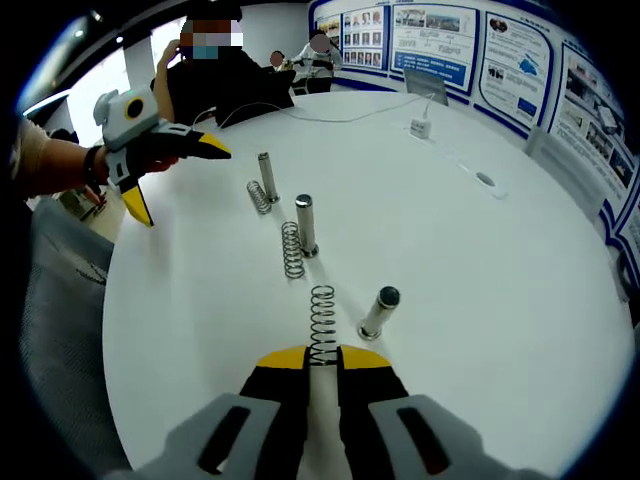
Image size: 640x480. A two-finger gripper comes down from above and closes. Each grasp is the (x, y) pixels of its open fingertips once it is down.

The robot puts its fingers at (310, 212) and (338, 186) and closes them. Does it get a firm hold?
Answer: No

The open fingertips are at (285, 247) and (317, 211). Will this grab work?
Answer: Yes

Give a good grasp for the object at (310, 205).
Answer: [[293, 254], [315, 209]]

